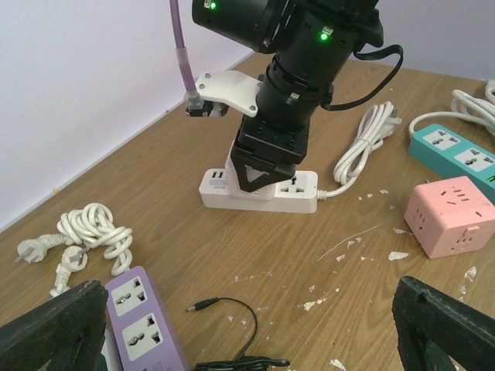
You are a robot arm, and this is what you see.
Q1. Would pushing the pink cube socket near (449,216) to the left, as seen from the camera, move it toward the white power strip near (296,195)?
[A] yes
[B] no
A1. A

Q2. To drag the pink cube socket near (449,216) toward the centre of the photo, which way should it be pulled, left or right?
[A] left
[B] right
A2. A

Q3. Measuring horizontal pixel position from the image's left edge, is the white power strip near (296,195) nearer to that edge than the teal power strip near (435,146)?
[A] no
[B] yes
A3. B

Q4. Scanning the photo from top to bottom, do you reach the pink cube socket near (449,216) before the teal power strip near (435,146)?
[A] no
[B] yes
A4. A

